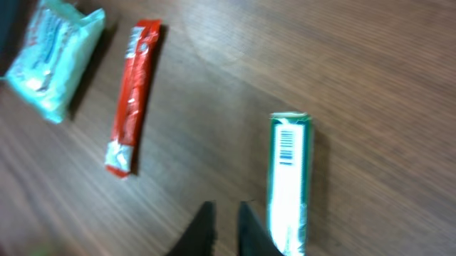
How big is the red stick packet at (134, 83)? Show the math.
Actual size ≈ 15.3 cm
Edge pixels: (116, 175), (147, 20)
Apparent size = √((147 - 116)² + (175 - 20)²) = 158 px
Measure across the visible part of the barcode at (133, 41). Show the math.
Actual size ≈ 3.1 cm
Edge pixels: (128, 57), (138, 27)
Apparent size = √((138 - 128)² + (57 - 27)²) = 32 px
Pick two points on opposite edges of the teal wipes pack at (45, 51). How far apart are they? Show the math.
Actual size ≈ 6.6 cm
Edge pixels: (24, 42), (84, 68)
Apparent size = √((84 - 24)² + (68 - 42)²) = 65 px
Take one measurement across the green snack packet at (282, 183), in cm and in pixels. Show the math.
Actual size ≈ 2.5 cm
Edge pixels: (268, 182), (309, 185)
Apparent size = √((309 - 268)² + (185 - 182)²) = 41 px
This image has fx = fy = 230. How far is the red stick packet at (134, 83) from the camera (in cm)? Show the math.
Distance from the camera = focal length × actual size / apparent size = 230 × 15.3 / 158 = 22.3 cm
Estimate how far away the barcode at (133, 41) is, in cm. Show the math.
Distance from the camera = focal length × actual size / apparent size = 230 × 3.1 / 32 = 22.3 cm
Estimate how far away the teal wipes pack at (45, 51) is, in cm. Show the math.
Distance from the camera = focal length × actual size / apparent size = 230 × 6.6 / 65 = 23.4 cm
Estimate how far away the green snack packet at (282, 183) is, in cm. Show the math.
Distance from the camera = focal length × actual size / apparent size = 230 × 2.5 / 41 = 14.0 cm
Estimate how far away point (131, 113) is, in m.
0.22
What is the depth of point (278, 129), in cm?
14.6
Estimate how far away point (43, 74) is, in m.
0.23
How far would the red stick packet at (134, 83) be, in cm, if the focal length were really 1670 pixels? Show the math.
Distance from the camera = focal length × actual size / apparent size = 1670 × 15.3 / 158 = 161.7 cm
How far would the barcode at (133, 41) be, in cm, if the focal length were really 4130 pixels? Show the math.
Distance from the camera = focal length × actual size / apparent size = 4130 × 3.1 / 32 = 400.1 cm
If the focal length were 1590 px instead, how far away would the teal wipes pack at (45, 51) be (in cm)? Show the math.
Distance from the camera = focal length × actual size / apparent size = 1590 × 6.6 / 65 = 161.4 cm
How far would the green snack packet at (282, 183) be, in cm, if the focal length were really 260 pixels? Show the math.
Distance from the camera = focal length × actual size / apparent size = 260 × 2.5 / 41 = 15.9 cm
